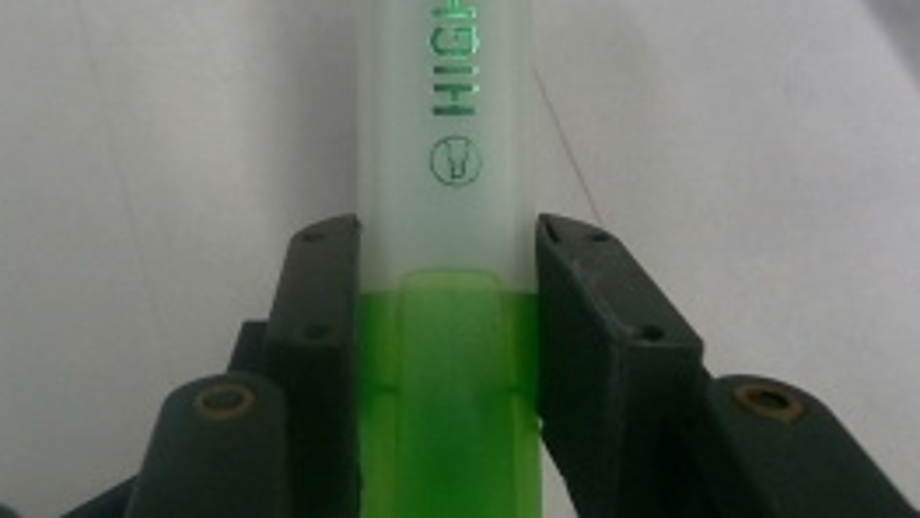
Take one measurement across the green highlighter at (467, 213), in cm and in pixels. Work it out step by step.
Actual size ≈ 2.0 cm
Opposite edges: (362, 213), (533, 213)
Size in pixels = 533 - 362 = 171 px
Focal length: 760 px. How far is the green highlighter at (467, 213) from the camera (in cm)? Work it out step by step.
Distance from the camera = focal length · actual size / size in pixels = 760 · 2.0 / 171 = 8.9 cm
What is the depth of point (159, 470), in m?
0.061
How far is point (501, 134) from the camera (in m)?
0.088
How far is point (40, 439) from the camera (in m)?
0.142
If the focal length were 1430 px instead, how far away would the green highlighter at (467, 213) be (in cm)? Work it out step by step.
Distance from the camera = focal length · actual size / size in pixels = 1430 · 2.0 / 171 = 16.7 cm
